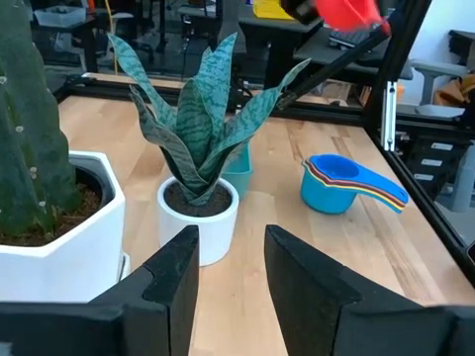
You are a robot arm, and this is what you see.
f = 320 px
Which way, and how far, should the hand shift sideways to be centered on the blue measuring cup? -> In the left-right direction, the blue measuring cup is displaced from the claw by 0.181 meters to the right.
Tell me whether the jaws would still fall short of the blue measuring cup once pushed 0.8 meters along their axis. Write 1 for yes and 0 for no. -> 0
